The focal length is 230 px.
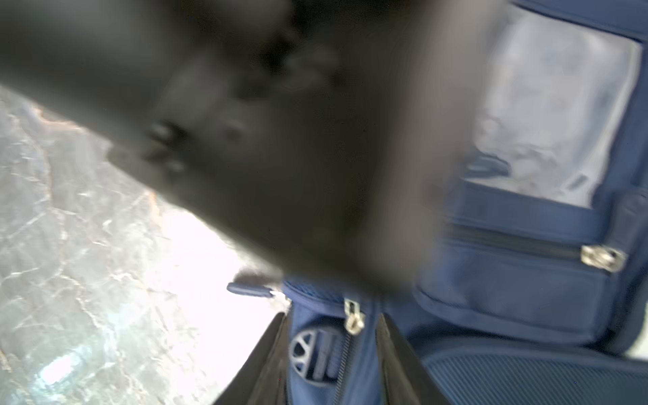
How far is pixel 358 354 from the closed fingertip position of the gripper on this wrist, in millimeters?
29

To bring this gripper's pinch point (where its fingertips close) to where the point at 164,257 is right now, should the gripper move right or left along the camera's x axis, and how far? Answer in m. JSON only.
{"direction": "left", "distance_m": 0.106}

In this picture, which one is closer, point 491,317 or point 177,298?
point 491,317

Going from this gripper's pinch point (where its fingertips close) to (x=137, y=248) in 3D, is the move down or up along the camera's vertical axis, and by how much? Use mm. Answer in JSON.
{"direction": "up", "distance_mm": 21}

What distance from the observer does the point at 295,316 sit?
123mm

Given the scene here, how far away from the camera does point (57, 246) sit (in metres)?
0.14

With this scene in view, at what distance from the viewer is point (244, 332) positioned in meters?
0.15

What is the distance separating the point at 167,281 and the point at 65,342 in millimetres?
74

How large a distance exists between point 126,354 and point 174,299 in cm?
4.6

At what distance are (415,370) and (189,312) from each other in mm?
145

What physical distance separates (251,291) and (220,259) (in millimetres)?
29

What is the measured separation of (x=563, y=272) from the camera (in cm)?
12.8

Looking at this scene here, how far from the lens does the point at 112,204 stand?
14.6 centimetres

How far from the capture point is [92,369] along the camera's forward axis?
0.486ft

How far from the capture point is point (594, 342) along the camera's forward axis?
13.5 centimetres

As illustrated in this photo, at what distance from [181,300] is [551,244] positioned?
22.7 centimetres

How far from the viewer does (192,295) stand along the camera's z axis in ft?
0.49

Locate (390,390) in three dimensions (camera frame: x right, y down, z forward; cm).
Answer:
(2.2, 6.0, 7.6)

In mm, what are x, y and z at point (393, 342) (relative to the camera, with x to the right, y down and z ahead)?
(23, 46, 78)

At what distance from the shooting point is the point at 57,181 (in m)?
0.14

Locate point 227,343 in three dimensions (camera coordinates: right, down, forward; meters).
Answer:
(-0.065, 0.090, 0.151)

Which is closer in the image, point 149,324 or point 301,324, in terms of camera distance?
point 301,324

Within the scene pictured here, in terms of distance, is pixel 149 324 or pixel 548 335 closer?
pixel 548 335

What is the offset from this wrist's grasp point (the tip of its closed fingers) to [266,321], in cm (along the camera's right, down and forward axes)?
(-4.0, 2.6, 5.7)
